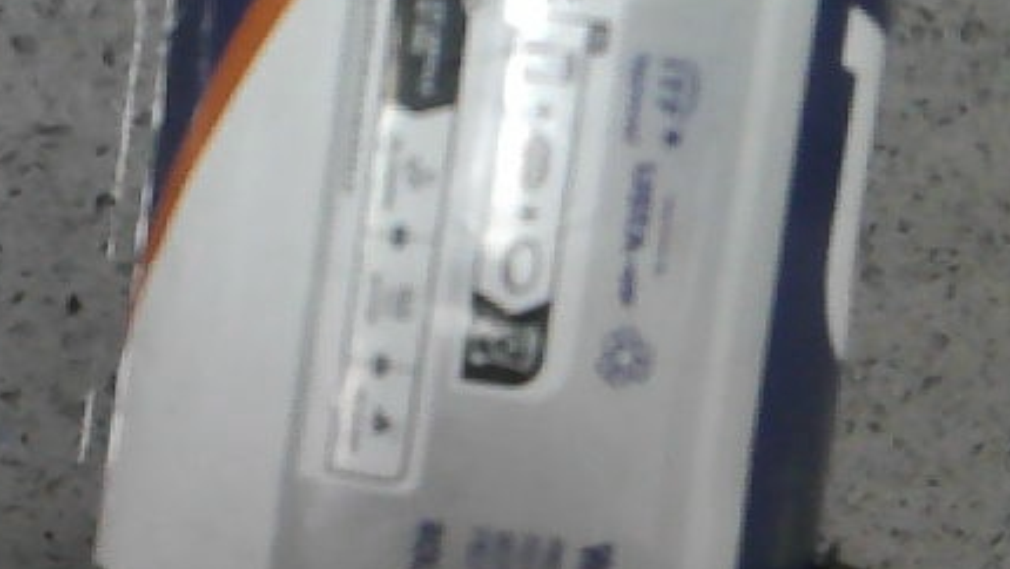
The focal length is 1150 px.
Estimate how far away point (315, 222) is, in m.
0.084
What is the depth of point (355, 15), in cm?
8.3
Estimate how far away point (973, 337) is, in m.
0.188
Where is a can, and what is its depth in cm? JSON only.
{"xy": [492, 327], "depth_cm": 8.3}
